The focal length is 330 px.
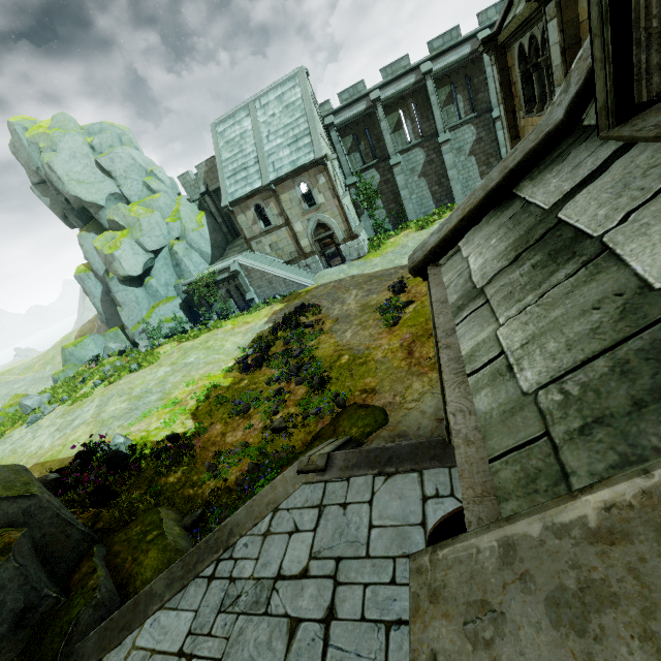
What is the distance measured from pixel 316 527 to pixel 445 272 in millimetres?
5244

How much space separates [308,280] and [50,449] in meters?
17.5

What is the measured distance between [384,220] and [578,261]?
27431mm

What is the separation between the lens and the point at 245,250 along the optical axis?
2806 cm

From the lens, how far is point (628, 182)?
215cm

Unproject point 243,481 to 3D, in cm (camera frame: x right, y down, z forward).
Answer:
(-255, 441, 964)

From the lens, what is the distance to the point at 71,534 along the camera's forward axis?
8.12 meters

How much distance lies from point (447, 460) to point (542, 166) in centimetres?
502

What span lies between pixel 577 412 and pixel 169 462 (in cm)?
1246

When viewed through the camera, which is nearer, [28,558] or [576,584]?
[576,584]

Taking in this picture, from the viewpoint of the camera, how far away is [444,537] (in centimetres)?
321

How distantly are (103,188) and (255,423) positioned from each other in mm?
27461

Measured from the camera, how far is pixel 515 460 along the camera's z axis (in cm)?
156

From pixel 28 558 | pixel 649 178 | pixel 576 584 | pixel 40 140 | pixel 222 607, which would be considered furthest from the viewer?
pixel 40 140

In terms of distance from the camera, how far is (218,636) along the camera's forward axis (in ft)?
17.4

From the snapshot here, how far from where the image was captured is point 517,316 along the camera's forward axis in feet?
7.29

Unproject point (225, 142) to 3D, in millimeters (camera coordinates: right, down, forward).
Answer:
(-8232, -14801, 25953)

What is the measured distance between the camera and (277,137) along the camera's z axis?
2405cm

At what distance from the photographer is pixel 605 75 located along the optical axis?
100 inches

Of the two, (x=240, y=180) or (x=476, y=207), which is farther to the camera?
(x=240, y=180)

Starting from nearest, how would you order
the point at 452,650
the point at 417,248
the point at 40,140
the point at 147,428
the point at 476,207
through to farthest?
the point at 452,650
the point at 476,207
the point at 417,248
the point at 147,428
the point at 40,140

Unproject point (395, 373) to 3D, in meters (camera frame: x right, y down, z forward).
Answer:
(2.18, 1.45, 11.17)

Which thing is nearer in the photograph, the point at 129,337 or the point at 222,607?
the point at 222,607
